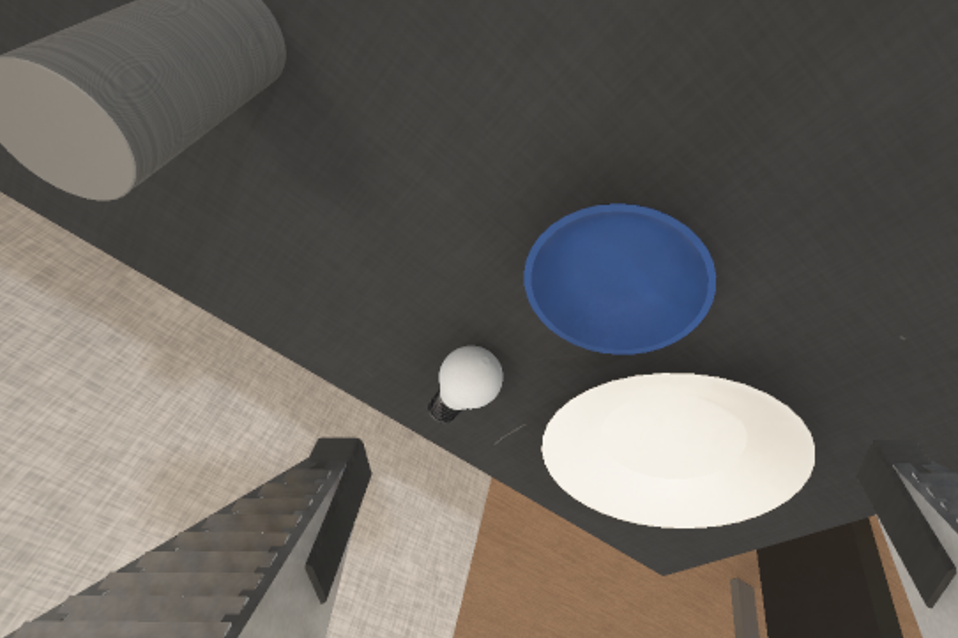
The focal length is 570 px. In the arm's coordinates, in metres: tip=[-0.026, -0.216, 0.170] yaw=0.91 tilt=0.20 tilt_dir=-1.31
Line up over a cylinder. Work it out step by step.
Cylinder: pixel (135, 83)
Spot straight below the gripper: (635, 141)
Error right in the picture ~ -0.128 m
Error up in the picture ~ 0.041 m
Picture right, in the arm's axes = (cos(yaw), sin(yaw)) = (cos(0.91), sin(0.91)) = (0.614, 0.790)
Picture up, in the arm's axes = (-sin(yaw), cos(yaw)) = (-0.790, 0.614)
Move = error right * picture right + error up * picture up = -0.128 * (0.614, 0.790) + 0.041 * (-0.790, 0.614) = (-0.111, -0.076) m
Goal = tip + move = (-0.026, -0.216) + (-0.111, -0.076) = (-0.137, -0.292) m
Distance to move = sqrt((-0.111)**2 + (-0.076)**2) = 0.135 m
Lined up before moving (within 0.02 m)? 0.135 >= 0.02, so no
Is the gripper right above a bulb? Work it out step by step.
Bulb: pixel (465, 382)
Spot straight below the gripper: (635, 141)
Error right in the picture ~ -0.072 m
Error up in the picture ~ -0.113 m
Picture right, in the arm's axes = (cos(yaw), sin(yaw)) = (cos(0.91), sin(0.91)) = (0.614, 0.790)
Picture up, in the arm's axes = (-sin(yaw), cos(yaw)) = (-0.790, 0.614)
Move = error right * picture right + error up * picture up = -0.072 * (0.614, 0.790) + (-0.113) * (-0.790, 0.614) = (0.045, -0.126) m
Goal = tip + move = (-0.026, -0.216) + (0.045, -0.126) = (0.019, -0.342) m
Distance to move = sqrt(0.045**2 + (-0.126)**2) = 0.134 m
Lined up (within 0.02 m)? 0.134 >= 0.02, so no
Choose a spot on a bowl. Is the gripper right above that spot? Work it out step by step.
Bowl: pixel (619, 278)
Spot straight below the gripper: (635, 141)
Error right in the picture ~ -0.002 m
Error up in the picture ~ -0.061 m
Picture right, in the arm's axes = (cos(yaw), sin(yaw)) = (cos(0.91), sin(0.91)) = (0.614, 0.790)
Picture up, in the arm's axes = (-sin(yaw), cos(yaw)) = (-0.790, 0.614)
Move = error right * picture right + error up * picture up = -0.002 * (0.614, 0.790) + (-0.061) * (-0.790, 0.614) = (0.047, -0.039) m
Goal = tip + move = (-0.026, -0.216) + (0.047, -0.039) = (0.021, -0.255) m
Distance to move = sqrt(0.047**2 + (-0.039)**2) = 0.061 m
Lined up (within 0.02 m)? 0.061 >= 0.02, so no
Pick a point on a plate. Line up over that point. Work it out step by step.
Plate: pixel (677, 451)
Spot straight below the gripper: (635, 141)
Error right in the picture ~ 0.040 m
Error up in the picture ~ -0.187 m
Picture right, in the arm's axes = (cos(yaw), sin(yaw)) = (cos(0.91), sin(0.91)) = (0.614, 0.790)
Picture up, in the arm's axes = (-sin(yaw), cos(yaw)) = (-0.790, 0.614)
Move = error right * picture right + error up * picture up = 0.040 * (0.614, 0.790) + (-0.187) * (-0.790, 0.614) = (0.172, -0.083) m
Goal = tip + move = (-0.026, -0.216) + (0.172, -0.083) = (0.146, -0.299) m
Distance to move = sqrt(0.172**2 + (-0.083)**2) = 0.191 m
Lined up before moving (within 0.02 m)? 0.191 >= 0.02, so no
